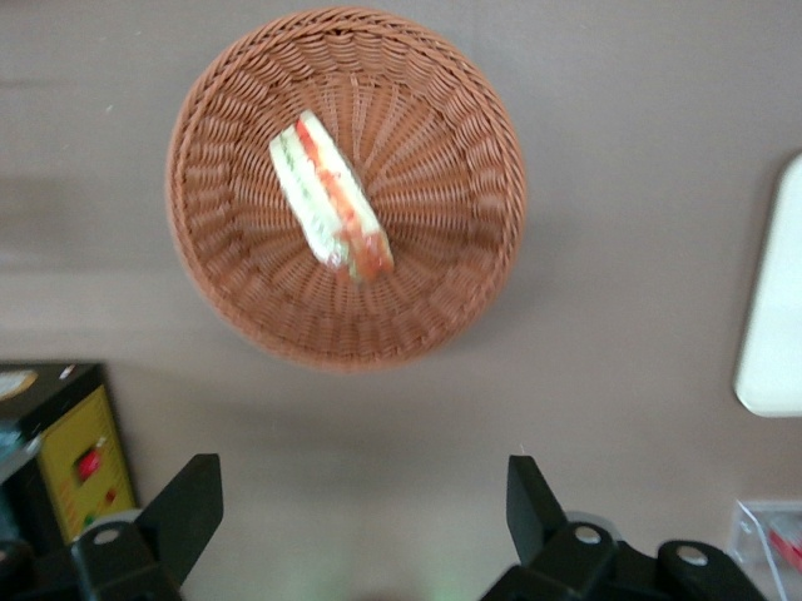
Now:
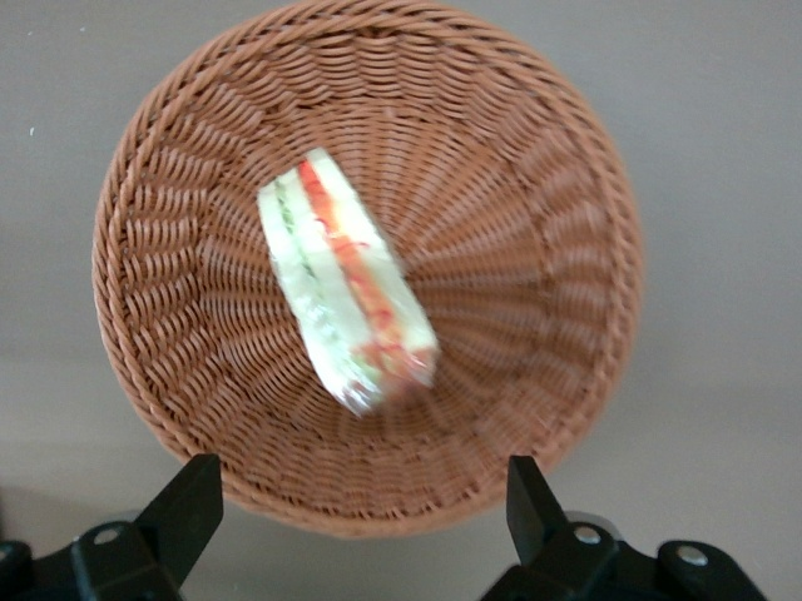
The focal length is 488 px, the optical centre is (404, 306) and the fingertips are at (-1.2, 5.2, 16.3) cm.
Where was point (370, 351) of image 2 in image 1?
[342, 235]
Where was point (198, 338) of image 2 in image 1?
[236, 246]
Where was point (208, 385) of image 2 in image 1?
[246, 276]
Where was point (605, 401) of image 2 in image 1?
[506, 272]
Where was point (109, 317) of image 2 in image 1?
[180, 232]
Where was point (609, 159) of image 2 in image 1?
[497, 109]
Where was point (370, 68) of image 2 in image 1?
[337, 53]
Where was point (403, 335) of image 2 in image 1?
[361, 225]
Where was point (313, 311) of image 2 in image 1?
[309, 215]
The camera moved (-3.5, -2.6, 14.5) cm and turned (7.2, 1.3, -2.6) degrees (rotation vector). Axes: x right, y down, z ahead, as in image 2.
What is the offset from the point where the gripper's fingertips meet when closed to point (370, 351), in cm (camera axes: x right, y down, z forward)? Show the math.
Match in image 1: (342, 235)
Lens distortion: small
Without the rotation = (342, 235) rotated by (-7.2, -1.3, 2.6) degrees = (333, 294)
Disparity in y = 294 - 351 = -57 px
Pixels from centre = 294 - 306 = -12 px
Depth = (focal length · move down - pixels from centre · move ahead) / disparity = (488 · (-2.6) - (-12) · 14.5) / (-57) = (-1268.8 - (-174)) / (-57) = -1094.8 / (-57) = 19.2 cm
Right of the camera = (x - centre x) · depth / focal length = (370 - 404) · 19.2 / 488 = -1.3 cm
Down from the camera = (y - centre y) · depth / focal length = (351 - 306) · 19.2 / 488 = 1.8 cm
Offset = (right, down, depth) - fingertips = (-1.3, 1.8, 19.2) - (-1.2, 5.2, 16.3) = (-0.1, -3.4, 2.9) cm
Between the fingers? no
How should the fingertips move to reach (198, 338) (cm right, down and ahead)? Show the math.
Match in image 1: (236, 246)
Lens distortion: small
Without the rotation = (236, 246) rotated by (-7.2, -1.3, 2.6) degrees = (227, 300)
Disparity in y = 300 - 338 = -38 px
Pixels from centre = 300 - 306 = -6 px
Depth = (focal length · move down - pixels from centre · move ahead) / disparity = (488 · (-2.6) - (-6) · 14.5) / (-38) = (-1268.8 - (-87)) / (-38) = -1181.8 / (-38) = 31.1 cm
Right of the camera = (x - centre x) · depth / focal length = (198 - 404) · 31.1 / 488 = -13.1 cm
Down from the camera = (y - centre y) · depth / focal length = (338 - 306) · 31.1 / 488 = 2.0 cm
Offset = (right, down, depth) - fingertips = (-13.1, 2.0, 31.1) - (-1.2, 5.2, 16.3) = (-11.9, -3.2, 14.8) cm
Between the fingers? no
